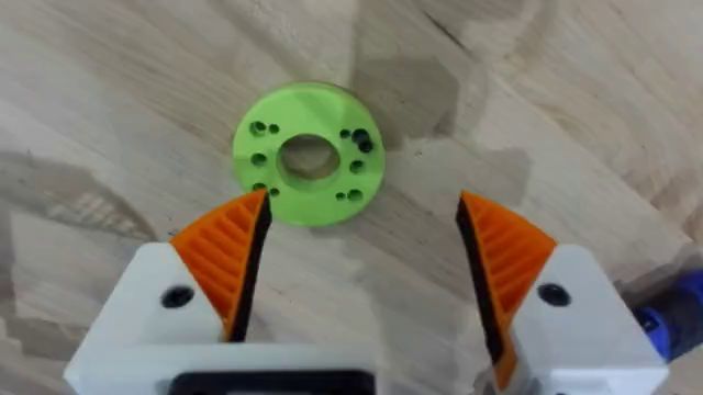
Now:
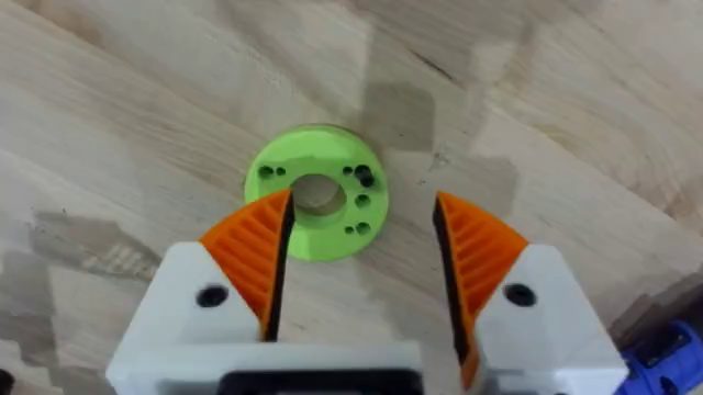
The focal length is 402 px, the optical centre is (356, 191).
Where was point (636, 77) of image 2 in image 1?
[645, 64]
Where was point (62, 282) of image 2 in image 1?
[24, 229]
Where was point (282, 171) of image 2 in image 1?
[275, 129]
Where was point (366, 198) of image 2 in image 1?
[361, 164]
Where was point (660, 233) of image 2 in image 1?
[643, 223]
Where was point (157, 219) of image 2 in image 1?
[134, 170]
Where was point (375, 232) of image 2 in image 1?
[366, 200]
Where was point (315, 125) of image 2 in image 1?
[313, 82]
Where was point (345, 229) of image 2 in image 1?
[336, 195]
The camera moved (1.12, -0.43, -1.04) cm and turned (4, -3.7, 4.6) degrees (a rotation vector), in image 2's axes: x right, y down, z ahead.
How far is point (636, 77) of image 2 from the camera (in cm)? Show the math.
Match in image 1: (645, 64)
Lens distortion: small
With the camera's turn undone = (645, 64) rotated by (-4, 3.7, -4.6) degrees = (669, 65)
Disparity in x = 669 - 636 = 33 px
Pixels from centre = 669 - 356 = 313 px
Depth = (focal length · move right - pixels from centre · move ahead) / disparity = (402 · 1.12 - 313 · (-1.04)) / 33 = (450.24 - (-325.52)) / 33 = 775.76 / 33 = 23.5 cm
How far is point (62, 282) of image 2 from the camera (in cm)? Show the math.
Match in image 1: (24, 229)
Lens distortion: small
With the camera's turn undone = (24, 229) rotated by (-4, 3.7, -4.6) degrees = (67, 280)
Disparity in x = 67 - 62 = 5 px, too small to triangulate
Estimated depth ≈ 29.7 cm
